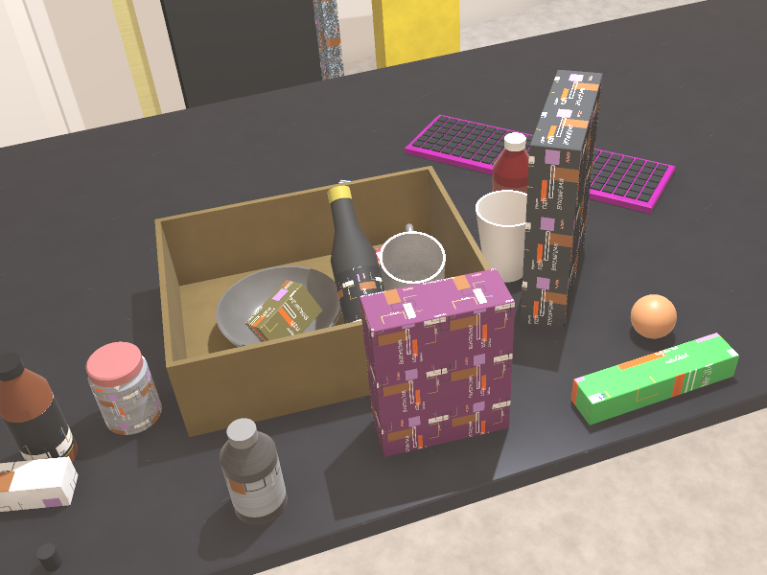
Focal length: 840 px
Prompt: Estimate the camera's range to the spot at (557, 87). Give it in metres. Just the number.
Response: 1.052

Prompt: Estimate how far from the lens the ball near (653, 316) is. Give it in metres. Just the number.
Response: 1.058

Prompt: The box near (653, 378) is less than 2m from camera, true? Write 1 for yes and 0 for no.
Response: 1

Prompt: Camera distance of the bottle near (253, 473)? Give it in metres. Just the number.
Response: 0.861

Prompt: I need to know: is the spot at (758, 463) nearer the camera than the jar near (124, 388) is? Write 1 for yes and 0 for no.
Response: 0

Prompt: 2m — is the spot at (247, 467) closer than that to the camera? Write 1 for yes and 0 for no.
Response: 1

